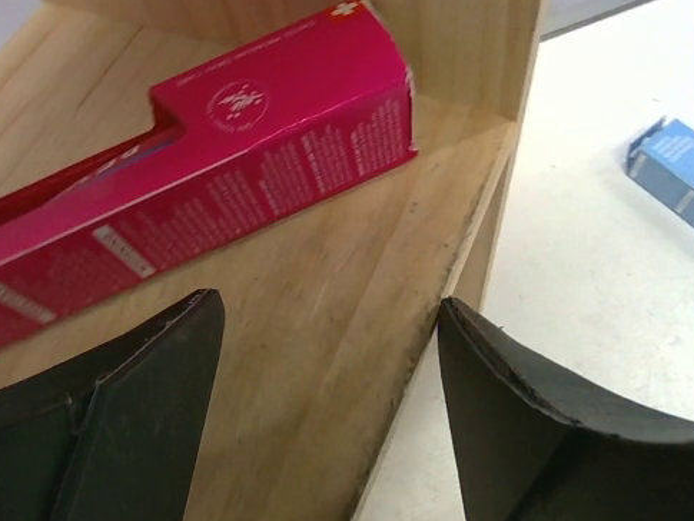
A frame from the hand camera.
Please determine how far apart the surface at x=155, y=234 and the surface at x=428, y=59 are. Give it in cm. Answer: 8.8 cm
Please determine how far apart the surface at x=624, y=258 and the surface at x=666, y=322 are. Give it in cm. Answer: 4.8 cm
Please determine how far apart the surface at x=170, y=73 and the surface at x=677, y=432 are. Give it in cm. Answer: 18.5 cm
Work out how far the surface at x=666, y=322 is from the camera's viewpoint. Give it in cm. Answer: 34.9 cm
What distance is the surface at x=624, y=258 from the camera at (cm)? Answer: 37.0 cm
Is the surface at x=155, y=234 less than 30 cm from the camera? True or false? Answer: true
